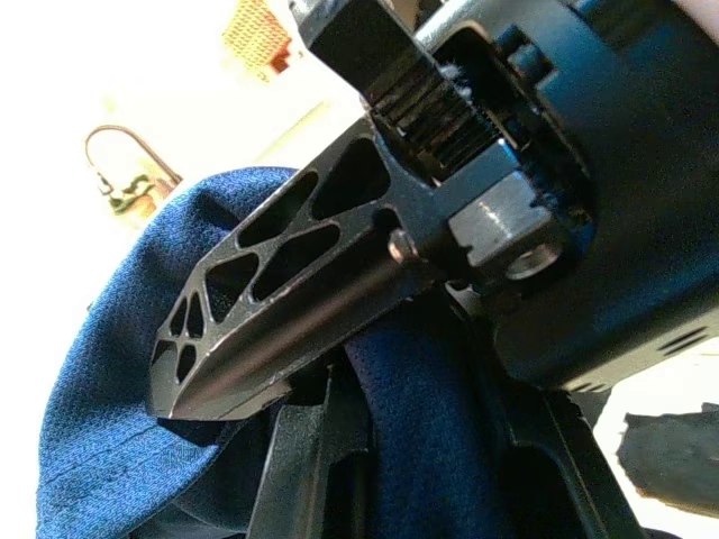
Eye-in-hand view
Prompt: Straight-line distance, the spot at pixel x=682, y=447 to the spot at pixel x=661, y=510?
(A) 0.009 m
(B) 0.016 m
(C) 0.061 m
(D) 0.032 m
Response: (C) 0.061 m

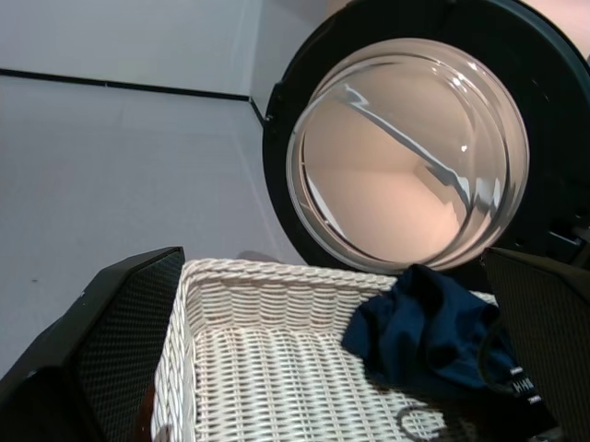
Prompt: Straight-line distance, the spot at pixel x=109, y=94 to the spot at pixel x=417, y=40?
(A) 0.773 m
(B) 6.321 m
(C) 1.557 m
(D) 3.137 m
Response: (C) 1.557 m

